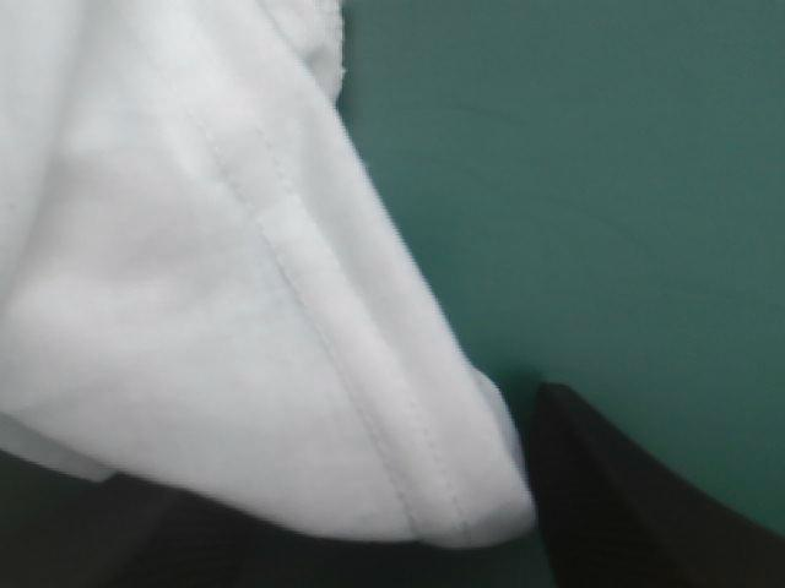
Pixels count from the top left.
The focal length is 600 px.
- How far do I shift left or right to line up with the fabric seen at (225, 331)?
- 1.1 inches left.
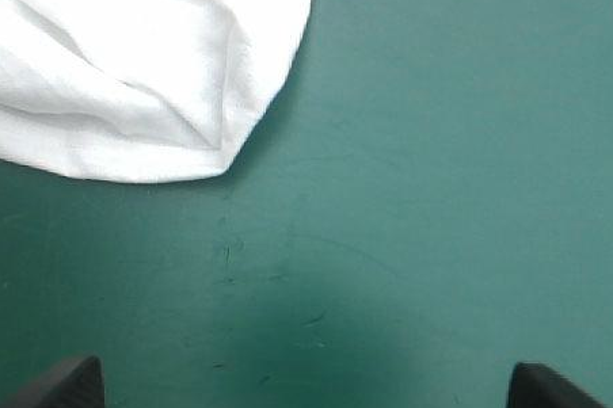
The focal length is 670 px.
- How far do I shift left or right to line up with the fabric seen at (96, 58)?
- 3.3 inches left.
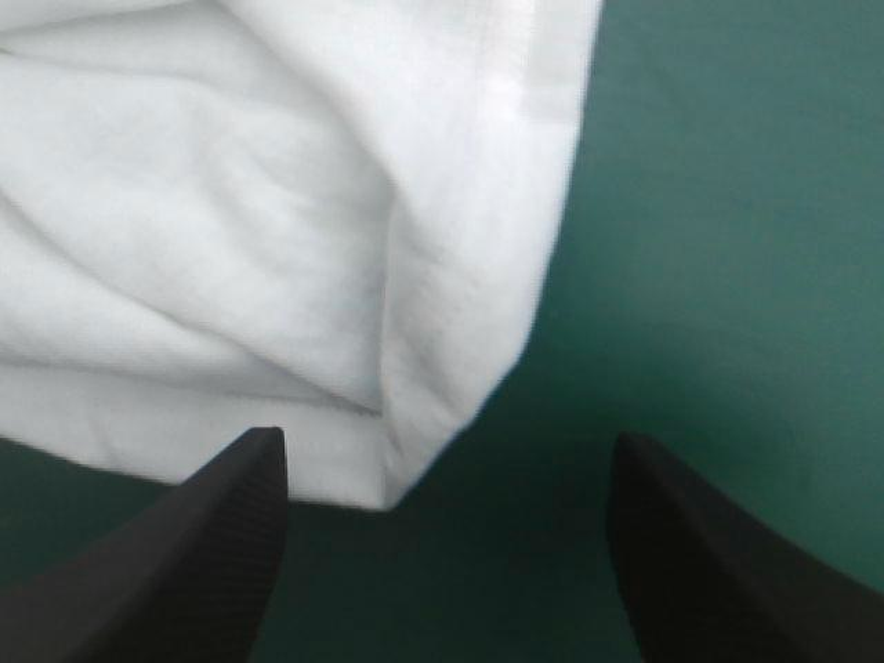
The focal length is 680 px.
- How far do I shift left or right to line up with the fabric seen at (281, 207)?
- 1.2 inches left.
